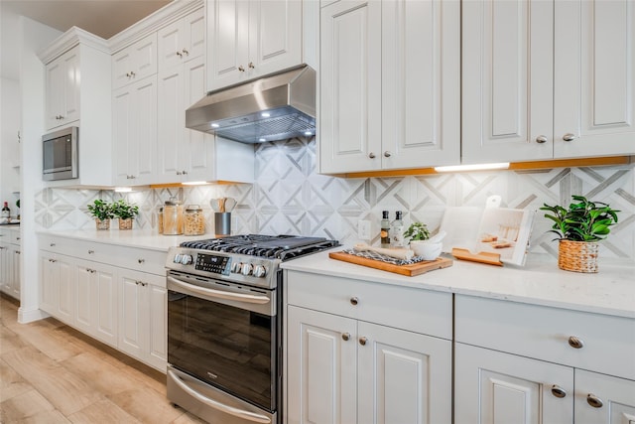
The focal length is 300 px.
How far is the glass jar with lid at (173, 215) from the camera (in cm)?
248.6
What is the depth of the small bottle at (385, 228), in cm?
165.2
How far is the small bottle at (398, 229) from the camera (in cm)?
160.8
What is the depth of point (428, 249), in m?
1.295
